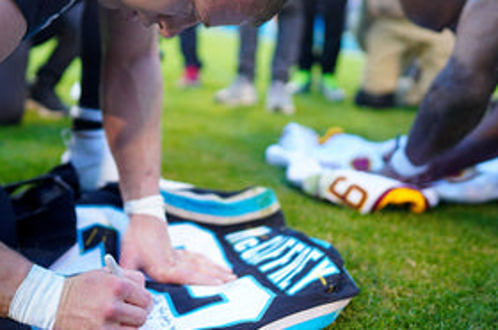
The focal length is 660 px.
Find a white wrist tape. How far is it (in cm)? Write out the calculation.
Pixel: (38, 298)
Endpoints: (27, 323), (48, 270)
Size in pixels = sqrt((48 - 27)**2 + (323 - 270)**2) = 57 px
Actual size ~ 7.1 cm
Distance = focal length * actual size / size in pixels = 660 * 7.1 / 57 = 82.2 cm
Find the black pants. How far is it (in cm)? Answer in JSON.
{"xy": [326, 7], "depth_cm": 290.8}
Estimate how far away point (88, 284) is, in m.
0.830
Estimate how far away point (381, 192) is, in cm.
135.7
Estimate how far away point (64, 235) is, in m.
1.083
